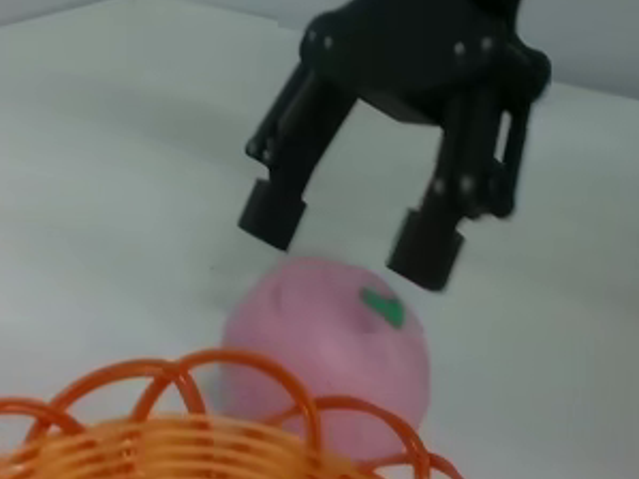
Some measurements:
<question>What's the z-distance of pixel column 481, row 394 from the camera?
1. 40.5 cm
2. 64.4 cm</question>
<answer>1</answer>
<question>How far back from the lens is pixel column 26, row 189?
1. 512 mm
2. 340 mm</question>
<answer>1</answer>
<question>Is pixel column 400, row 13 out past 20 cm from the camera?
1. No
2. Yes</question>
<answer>2</answer>
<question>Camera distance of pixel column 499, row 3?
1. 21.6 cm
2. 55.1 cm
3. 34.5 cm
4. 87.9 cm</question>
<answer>3</answer>
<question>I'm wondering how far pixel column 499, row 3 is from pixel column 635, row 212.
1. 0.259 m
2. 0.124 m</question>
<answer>1</answer>
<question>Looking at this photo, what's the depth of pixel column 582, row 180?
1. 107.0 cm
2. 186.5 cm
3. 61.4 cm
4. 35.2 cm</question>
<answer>3</answer>
